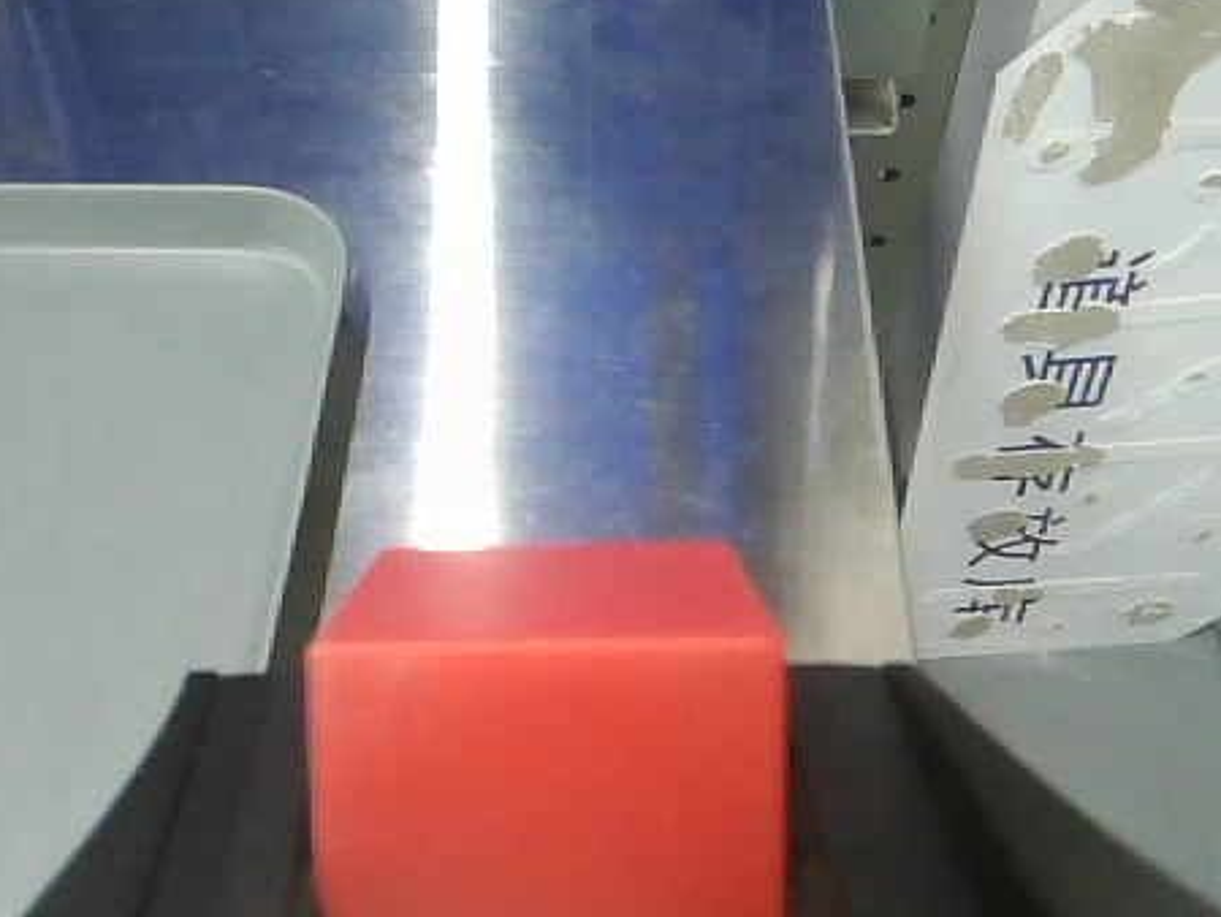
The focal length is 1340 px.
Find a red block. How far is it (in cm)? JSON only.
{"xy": [544, 725], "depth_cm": 9.2}
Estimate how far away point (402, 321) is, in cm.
36.4
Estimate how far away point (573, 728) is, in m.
0.092
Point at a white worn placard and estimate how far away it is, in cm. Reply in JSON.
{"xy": [1178, 299], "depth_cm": 84.5}
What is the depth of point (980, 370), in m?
0.888
